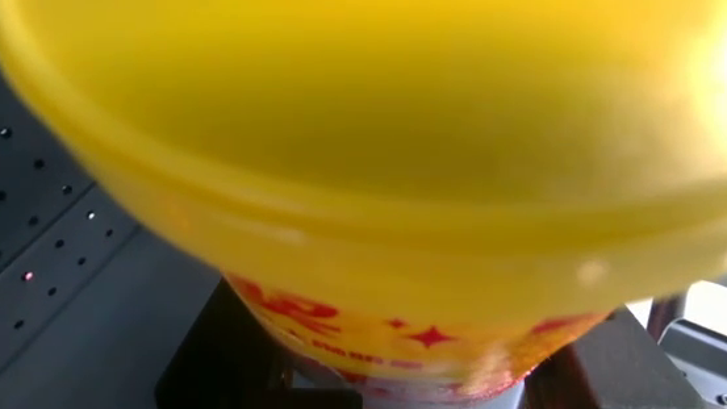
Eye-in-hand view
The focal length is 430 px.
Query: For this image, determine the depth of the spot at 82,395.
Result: Close to 25.8 cm.
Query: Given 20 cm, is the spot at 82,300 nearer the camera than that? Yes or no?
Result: no
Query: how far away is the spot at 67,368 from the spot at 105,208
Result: Approximately 10.3 cm.
